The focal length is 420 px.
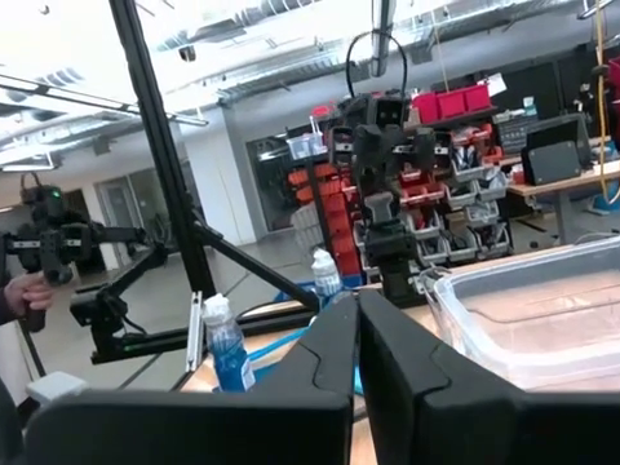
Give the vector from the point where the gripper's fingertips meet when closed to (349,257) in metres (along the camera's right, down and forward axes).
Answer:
(0.257, 0.152, 2.739)

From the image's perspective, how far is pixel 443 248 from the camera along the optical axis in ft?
7.46

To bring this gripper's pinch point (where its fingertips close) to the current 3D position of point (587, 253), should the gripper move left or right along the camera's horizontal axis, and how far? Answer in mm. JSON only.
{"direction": "right", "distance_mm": 246}

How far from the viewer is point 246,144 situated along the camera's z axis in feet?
17.95

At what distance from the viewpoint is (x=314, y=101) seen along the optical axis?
17.695 ft

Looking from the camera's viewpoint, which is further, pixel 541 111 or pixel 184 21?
pixel 541 111

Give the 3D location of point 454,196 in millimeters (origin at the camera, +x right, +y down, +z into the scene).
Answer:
(783, -193, 2271)

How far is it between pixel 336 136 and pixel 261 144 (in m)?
5.03

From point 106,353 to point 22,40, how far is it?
3.84 meters

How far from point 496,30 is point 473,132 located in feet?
10.22

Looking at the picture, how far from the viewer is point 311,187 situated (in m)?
2.88

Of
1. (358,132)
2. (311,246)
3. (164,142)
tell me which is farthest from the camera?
(311,246)

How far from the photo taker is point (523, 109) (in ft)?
14.74

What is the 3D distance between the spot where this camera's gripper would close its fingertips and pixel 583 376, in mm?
189

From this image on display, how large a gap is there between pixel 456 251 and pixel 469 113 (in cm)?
73.7

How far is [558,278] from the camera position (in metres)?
0.39

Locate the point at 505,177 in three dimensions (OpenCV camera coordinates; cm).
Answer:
(106.5, -29.9, 226.7)

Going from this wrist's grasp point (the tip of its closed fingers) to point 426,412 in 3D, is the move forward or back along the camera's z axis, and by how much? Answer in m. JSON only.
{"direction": "back", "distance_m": 0.052}

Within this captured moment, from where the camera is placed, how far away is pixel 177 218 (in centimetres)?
78.0

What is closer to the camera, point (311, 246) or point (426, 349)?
point (426, 349)

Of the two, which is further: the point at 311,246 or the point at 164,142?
the point at 311,246

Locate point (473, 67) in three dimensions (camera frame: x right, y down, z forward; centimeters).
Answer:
(180.7, -182.1, 460.4)

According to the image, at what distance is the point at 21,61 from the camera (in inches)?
147.56

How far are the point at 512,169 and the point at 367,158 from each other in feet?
7.02

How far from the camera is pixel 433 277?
2.545 ft

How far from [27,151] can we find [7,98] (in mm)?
876

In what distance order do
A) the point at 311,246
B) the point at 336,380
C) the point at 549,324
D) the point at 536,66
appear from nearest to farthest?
the point at 336,380 → the point at 549,324 → the point at 311,246 → the point at 536,66
